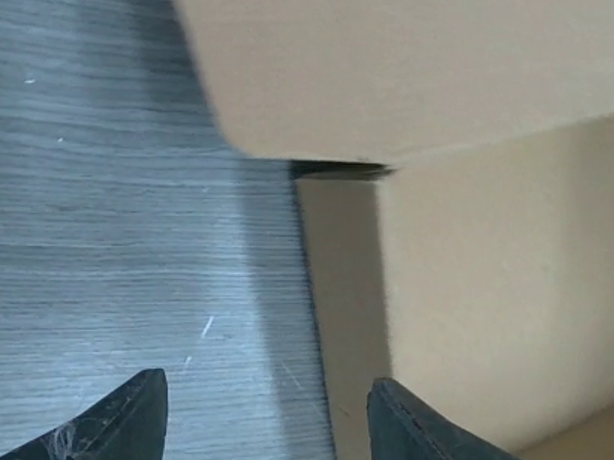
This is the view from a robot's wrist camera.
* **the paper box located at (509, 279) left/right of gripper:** Right.
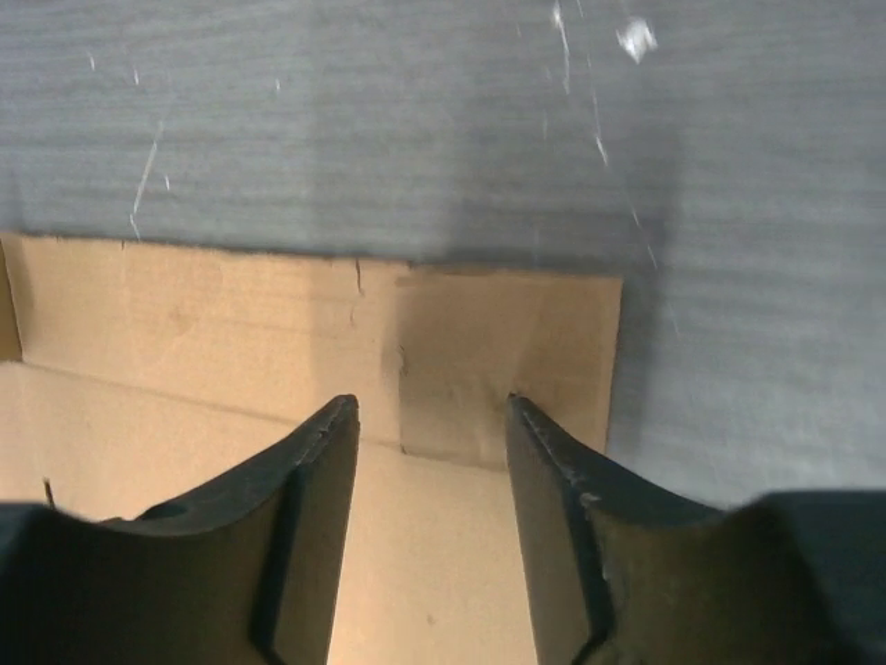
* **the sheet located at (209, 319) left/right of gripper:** Left.
